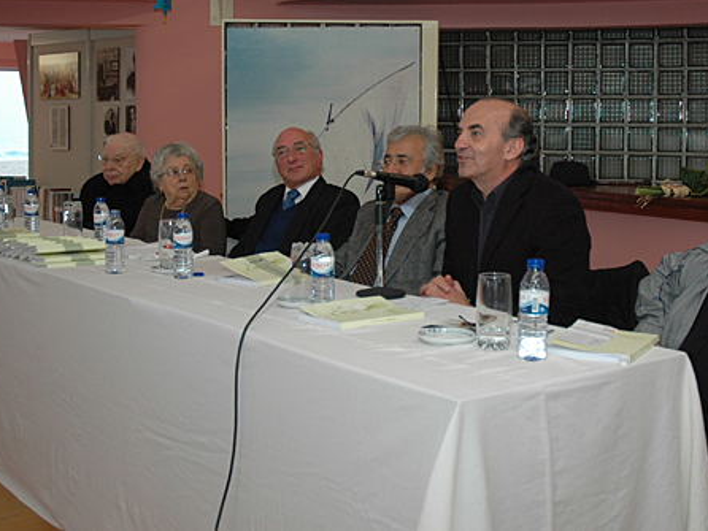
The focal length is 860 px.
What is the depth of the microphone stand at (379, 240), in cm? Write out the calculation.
Edge pixels: (387, 178), (387, 298)
True size ≈ 34.7 cm
Size in the image = 298 − 178 = 120 px
Depth = focal length × true size ÷ size in the image = 860 × 34.7 ÷ 120 = 248.7 cm
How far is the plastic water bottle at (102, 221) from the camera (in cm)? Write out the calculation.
Edge pixels: (103, 197), (97, 239)
True size ≈ 17.3 cm
Size in the image = √((103 − 97)² + (239 − 197)²) = 42 px
Depth = focal length × true size ÷ size in the image = 860 × 17.3 ÷ 42 = 354.2 cm
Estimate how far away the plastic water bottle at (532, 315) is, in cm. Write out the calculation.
Edge pixels: (536, 258), (532, 361)
True size ≈ 21.2 cm
Size in the image = √((536 − 532)² + (361 − 258)²) = 103 px
Depth = focal length × true size ÷ size in the image = 860 × 21.2 ÷ 103 = 177.0 cm
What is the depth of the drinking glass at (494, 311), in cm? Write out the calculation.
Edge pixels: (494, 271), (494, 350)
True size ≈ 16.7 cm
Size in the image = 350 − 271 = 79 px
Depth = focal length × true size ÷ size in the image = 860 × 16.7 ÷ 79 = 181.8 cm
